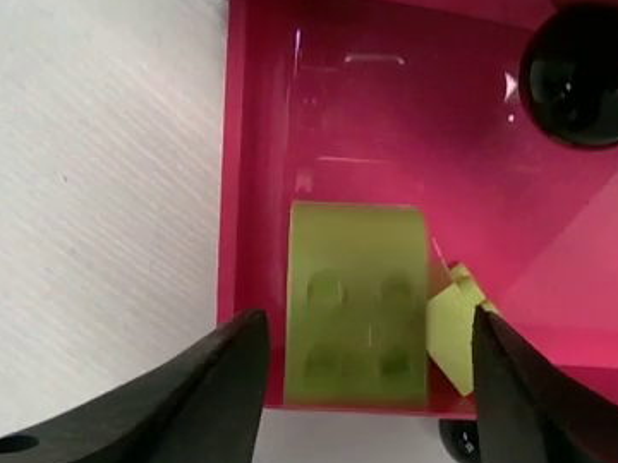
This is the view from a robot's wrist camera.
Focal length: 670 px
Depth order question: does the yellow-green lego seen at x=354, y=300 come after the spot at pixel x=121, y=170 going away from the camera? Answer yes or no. No
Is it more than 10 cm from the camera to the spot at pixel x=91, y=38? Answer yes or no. Yes
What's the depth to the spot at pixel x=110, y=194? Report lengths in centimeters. 23.8 cm
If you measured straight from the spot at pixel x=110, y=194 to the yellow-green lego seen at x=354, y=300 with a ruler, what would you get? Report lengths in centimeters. 9.6 cm
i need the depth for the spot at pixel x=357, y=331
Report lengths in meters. 0.194 m
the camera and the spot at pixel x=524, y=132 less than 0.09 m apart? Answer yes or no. No
